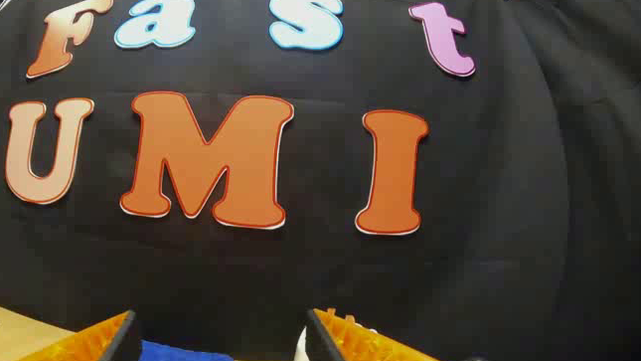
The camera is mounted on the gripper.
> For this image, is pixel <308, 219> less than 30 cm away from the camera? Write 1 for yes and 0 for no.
0
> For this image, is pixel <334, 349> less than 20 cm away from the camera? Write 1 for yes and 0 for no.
1
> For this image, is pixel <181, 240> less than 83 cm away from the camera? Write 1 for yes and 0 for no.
1
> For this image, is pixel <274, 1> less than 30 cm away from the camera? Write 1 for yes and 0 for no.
0
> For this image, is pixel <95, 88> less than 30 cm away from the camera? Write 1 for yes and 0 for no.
0
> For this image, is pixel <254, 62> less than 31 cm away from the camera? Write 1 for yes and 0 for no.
0
